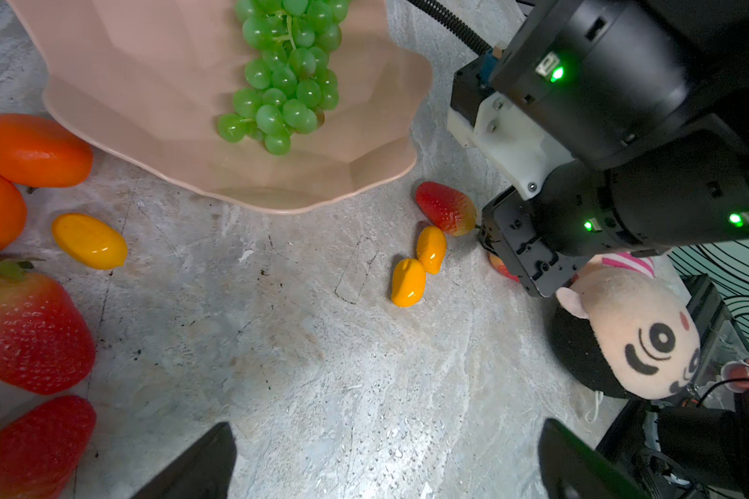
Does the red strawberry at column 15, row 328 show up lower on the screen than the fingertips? No.
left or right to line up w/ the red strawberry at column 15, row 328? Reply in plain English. Left, that's it.
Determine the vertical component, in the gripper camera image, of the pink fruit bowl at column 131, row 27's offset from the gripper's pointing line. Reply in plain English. Just 11.8 cm up.
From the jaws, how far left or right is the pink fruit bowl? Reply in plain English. Close to 16.5 cm left.
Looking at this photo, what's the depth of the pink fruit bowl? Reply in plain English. Somewhere near 20.8 cm.
